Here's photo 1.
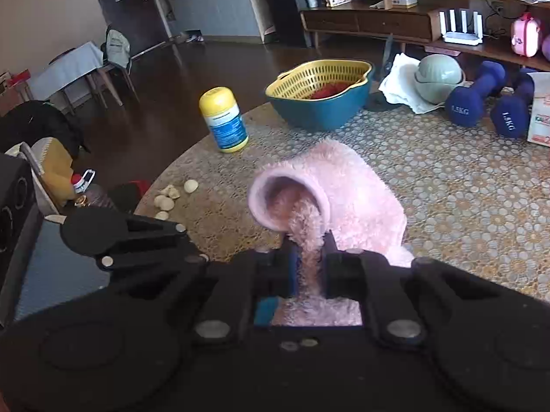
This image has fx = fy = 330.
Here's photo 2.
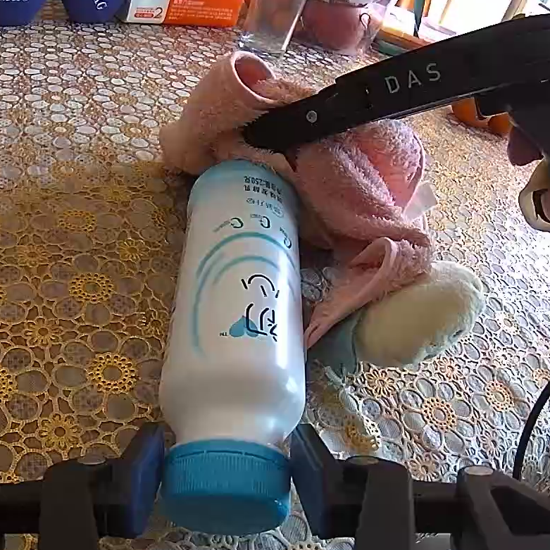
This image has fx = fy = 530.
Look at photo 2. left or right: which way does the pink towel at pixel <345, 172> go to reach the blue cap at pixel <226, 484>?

left

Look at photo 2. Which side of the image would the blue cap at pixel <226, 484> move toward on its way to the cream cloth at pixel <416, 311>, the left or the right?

right

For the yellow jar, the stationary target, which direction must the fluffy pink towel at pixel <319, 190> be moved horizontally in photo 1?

left

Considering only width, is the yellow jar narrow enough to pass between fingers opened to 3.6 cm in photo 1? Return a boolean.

false

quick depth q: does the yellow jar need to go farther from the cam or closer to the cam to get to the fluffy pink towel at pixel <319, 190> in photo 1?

closer

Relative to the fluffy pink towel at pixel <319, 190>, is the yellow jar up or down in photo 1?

up

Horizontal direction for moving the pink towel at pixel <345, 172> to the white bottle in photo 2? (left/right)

left

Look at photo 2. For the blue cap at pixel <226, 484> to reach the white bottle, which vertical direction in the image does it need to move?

up

